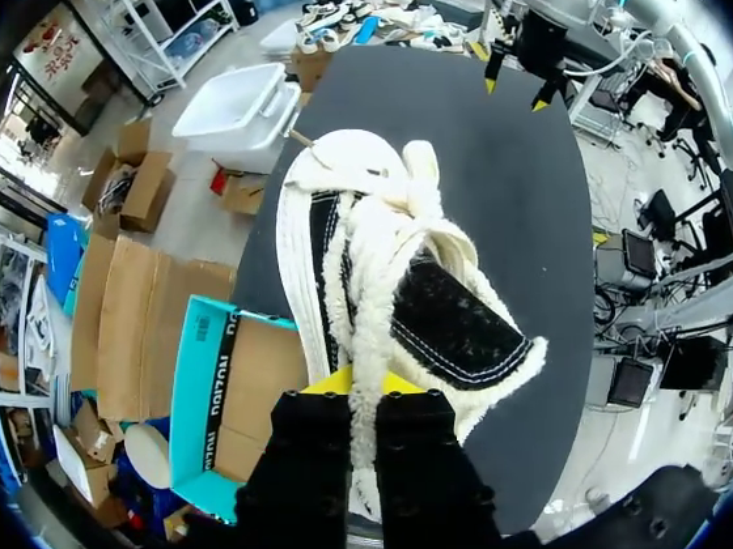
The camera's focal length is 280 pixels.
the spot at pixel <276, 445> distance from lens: 6.6 cm
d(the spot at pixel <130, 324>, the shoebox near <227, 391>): 32.6 cm
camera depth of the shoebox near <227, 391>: 42.9 cm
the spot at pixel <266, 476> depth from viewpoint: 5.4 cm
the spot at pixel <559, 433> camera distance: 35.5 cm
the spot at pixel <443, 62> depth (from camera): 58.3 cm
